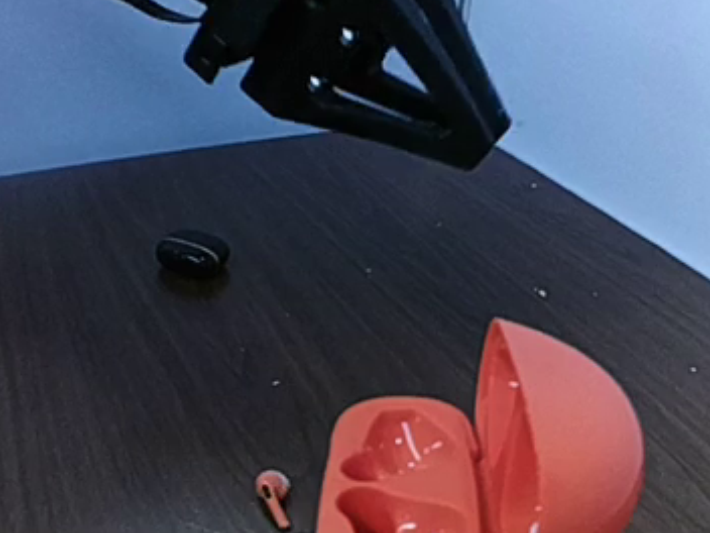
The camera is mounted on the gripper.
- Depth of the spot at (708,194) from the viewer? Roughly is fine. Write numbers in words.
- Five hundred ninety-two millimetres
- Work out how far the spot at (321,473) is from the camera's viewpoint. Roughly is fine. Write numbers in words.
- Three hundred sixty-nine millimetres
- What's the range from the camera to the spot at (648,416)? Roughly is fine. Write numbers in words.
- Four hundred twenty-four millimetres
